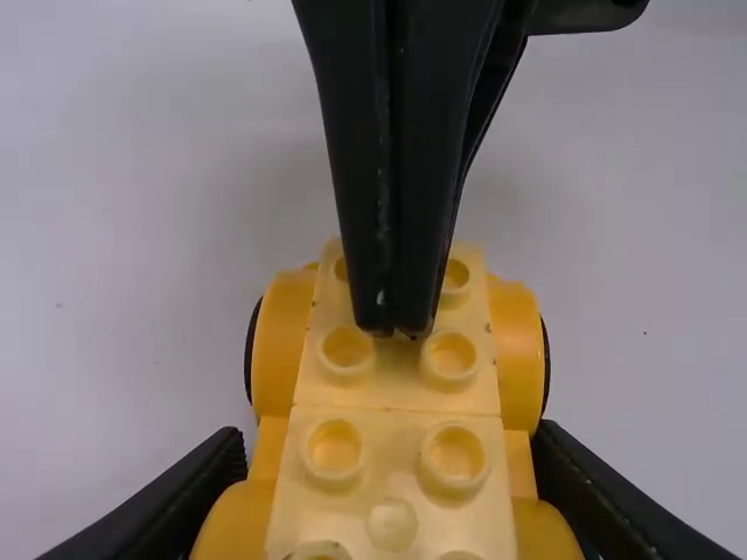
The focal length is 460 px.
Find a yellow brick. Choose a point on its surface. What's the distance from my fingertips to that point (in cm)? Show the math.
Where the fingertips would meet: pixel (385, 449), depth ≈ 9.5 cm
Yellow brick: pixel (382, 484), depth ≈ 5.9 cm
Forward = object depth − fingertip depth = 5.9 − 9.5 = -3.6 cm
Right of the fingertips ≈ -0.1 cm
Down from the fingertips ≈ -0.8 cm
Total distance = √(forward² + right² + down²) = √((-3.6)² + (-0.1)² + (-0.8)²) = 3.7 cm
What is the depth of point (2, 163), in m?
0.17
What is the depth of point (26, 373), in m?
0.11
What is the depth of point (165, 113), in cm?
18.8
